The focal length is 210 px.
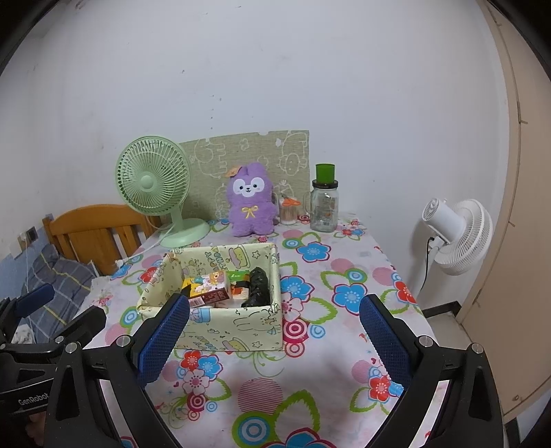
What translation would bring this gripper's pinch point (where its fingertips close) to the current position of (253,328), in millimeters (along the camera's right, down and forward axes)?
(-26, 77, 115)

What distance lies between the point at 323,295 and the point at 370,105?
594 millimetres

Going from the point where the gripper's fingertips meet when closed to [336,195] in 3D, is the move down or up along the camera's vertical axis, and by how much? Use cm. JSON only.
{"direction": "up", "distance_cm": 14.5}

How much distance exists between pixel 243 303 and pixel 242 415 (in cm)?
15.7

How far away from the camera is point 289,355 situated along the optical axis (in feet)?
0.878

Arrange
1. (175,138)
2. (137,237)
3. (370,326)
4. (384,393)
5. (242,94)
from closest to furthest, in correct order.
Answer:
1. (370,326)
2. (384,393)
3. (242,94)
4. (175,138)
5. (137,237)

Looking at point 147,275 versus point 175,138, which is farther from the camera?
point 175,138

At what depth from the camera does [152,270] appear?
47.3 centimetres

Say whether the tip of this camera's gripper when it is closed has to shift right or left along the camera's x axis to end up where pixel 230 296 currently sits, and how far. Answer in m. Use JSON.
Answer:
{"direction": "left", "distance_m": 0.065}

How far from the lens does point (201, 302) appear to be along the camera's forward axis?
28.2cm

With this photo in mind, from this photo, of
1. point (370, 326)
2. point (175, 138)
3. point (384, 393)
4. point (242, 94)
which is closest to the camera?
point (370, 326)

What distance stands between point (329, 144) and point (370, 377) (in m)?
0.619

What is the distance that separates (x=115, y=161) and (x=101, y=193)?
0.169m

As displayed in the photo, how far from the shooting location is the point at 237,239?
591 millimetres

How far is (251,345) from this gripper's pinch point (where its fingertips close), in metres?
0.180

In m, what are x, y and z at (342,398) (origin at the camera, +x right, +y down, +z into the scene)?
(0.086, 0.203, 0.198)

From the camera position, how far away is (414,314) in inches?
11.68

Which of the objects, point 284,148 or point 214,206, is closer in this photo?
point 284,148

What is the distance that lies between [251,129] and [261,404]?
2.183 ft

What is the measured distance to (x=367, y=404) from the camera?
0.598 feet

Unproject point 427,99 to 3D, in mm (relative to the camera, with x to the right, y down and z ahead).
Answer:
(555, -493, 492)

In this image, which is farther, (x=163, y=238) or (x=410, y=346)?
(x=163, y=238)

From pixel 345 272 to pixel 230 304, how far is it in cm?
24.9

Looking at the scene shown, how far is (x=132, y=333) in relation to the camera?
296 mm

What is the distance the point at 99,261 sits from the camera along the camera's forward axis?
0.801 m

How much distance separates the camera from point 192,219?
68.1cm

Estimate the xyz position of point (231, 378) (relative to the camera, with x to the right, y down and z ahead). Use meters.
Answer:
(-0.057, 0.192, 0.236)
